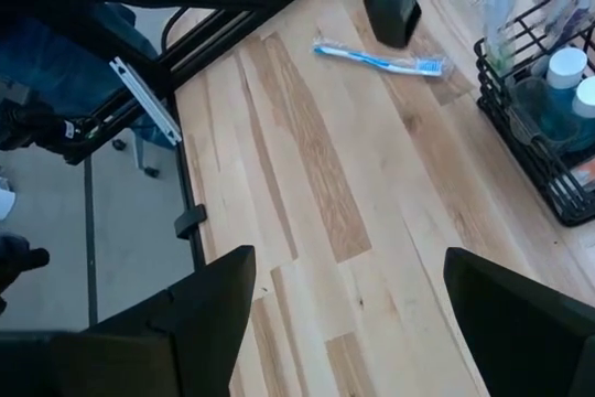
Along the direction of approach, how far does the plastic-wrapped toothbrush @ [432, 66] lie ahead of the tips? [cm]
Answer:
34.3 cm
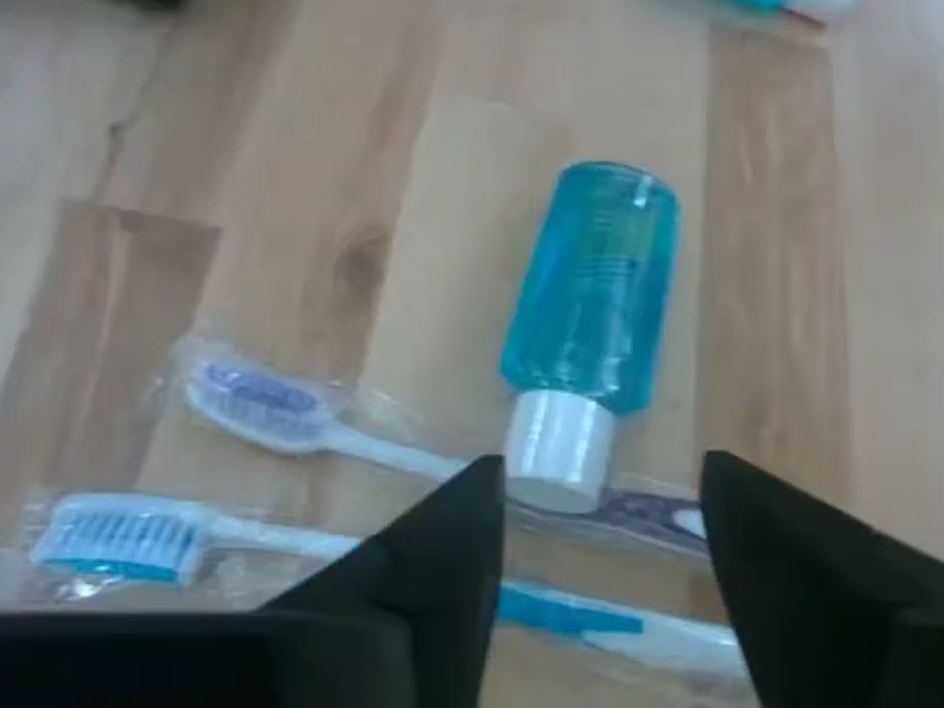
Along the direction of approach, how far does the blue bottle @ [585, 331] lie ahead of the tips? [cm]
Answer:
4.3 cm
